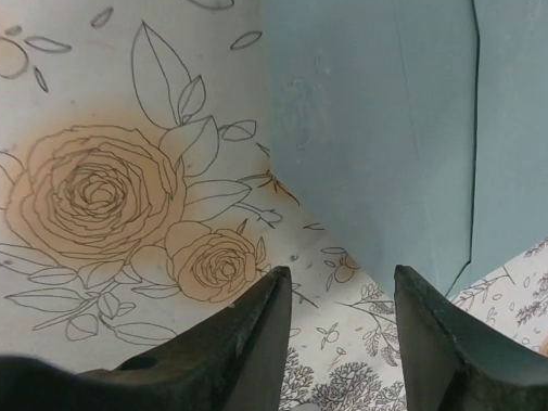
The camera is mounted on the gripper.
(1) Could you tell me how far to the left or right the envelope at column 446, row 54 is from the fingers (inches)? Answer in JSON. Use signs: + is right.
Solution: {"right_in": 1.3}
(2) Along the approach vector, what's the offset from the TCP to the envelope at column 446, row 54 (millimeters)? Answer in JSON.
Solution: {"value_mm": 58}
